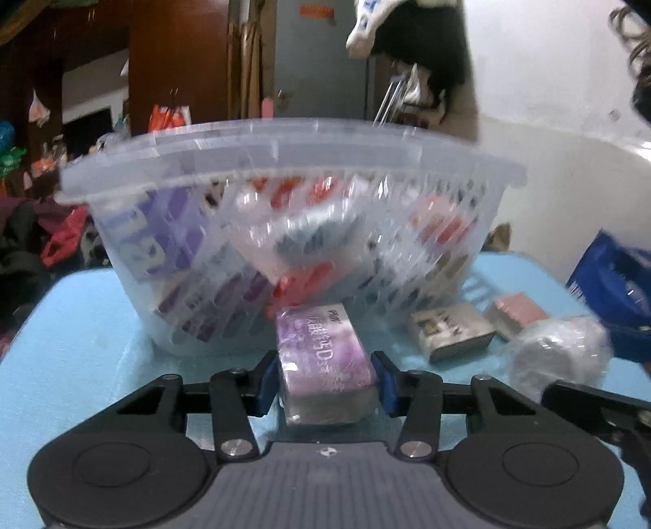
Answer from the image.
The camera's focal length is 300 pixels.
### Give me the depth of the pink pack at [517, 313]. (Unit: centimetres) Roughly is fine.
20

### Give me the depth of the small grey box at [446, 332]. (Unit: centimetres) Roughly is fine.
19

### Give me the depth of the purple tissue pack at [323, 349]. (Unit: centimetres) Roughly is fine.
14

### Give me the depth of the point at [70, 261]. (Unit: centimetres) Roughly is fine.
61

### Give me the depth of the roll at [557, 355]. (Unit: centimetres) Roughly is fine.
9

